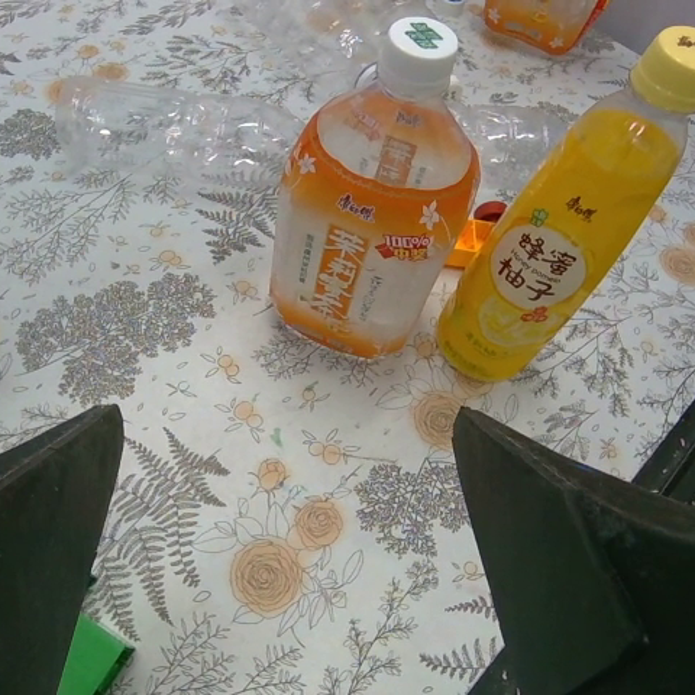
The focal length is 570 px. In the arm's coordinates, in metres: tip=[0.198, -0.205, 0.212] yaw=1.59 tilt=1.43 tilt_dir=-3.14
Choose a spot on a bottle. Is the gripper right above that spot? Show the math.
Bottle: at (574, 217)
Where the gripper would land: (254, 567)
Error right in the picture ≈ 0.134 m
Error up in the picture ≈ 0.127 m
Picture right, in the arm's axes = (cos(yaw), sin(yaw)) = (cos(1.59), sin(1.59)) = (-0.019, 1.000)
Picture up, in the arm's axes = (-sin(yaw), cos(yaw)) = (-1.000, -0.019)
Move = error right · picture right + error up · picture up = 0.134 · (-0.019, 1.000) + 0.127 · (-1.000, -0.019) = (-0.130, 0.132) m
Goal = tip + move = (0.198, -0.205) + (-0.130, 0.132) = (0.068, -0.073) m
Distance to move = √((-0.130)² + 0.132²) = 0.185 m
Lined up (within 0.02 m)? 0.185 ≥ 0.02, so no
